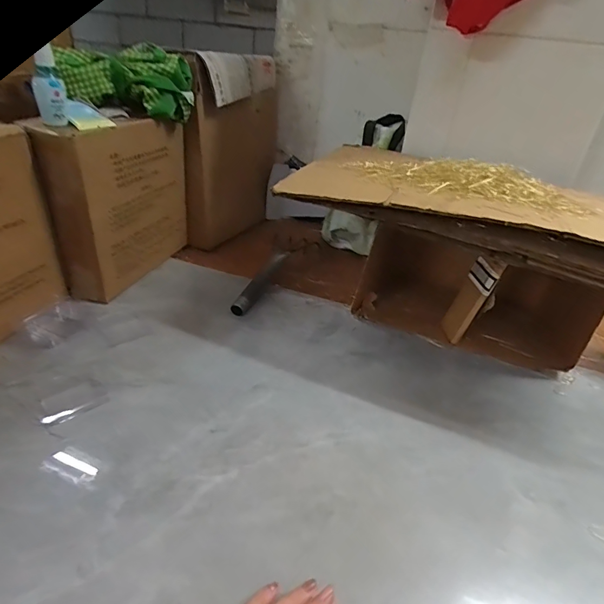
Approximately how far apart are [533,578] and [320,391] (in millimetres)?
302

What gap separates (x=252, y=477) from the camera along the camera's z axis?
0.448m

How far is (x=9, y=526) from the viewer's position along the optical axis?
1.241 feet

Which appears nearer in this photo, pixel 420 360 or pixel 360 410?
pixel 360 410

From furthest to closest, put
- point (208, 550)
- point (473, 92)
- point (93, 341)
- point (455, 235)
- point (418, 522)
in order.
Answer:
point (473, 92), point (93, 341), point (455, 235), point (418, 522), point (208, 550)

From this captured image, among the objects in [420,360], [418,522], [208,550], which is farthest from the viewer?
[420,360]

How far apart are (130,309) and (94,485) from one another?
0.319m

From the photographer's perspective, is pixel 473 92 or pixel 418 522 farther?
pixel 473 92

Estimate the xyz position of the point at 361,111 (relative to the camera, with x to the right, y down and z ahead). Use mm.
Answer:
(148, -475, 1018)

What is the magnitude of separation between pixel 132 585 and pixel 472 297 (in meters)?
0.576

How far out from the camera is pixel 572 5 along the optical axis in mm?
693

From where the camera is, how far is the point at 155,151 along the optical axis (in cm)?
74.0

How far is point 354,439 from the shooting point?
0.503 m

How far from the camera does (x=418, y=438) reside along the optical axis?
1.671 ft

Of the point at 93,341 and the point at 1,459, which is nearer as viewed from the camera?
the point at 1,459

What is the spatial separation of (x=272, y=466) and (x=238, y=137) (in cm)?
71.3

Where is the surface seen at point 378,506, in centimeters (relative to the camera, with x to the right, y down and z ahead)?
(8.1, 21.5, 43.0)

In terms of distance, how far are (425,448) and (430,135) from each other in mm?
639

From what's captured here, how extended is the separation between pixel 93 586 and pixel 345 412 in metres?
0.319

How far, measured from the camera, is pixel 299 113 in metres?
1.057

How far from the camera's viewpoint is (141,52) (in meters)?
0.708

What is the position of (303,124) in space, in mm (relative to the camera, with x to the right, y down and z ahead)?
(5, -466, 1072)

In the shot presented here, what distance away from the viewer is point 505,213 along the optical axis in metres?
0.509
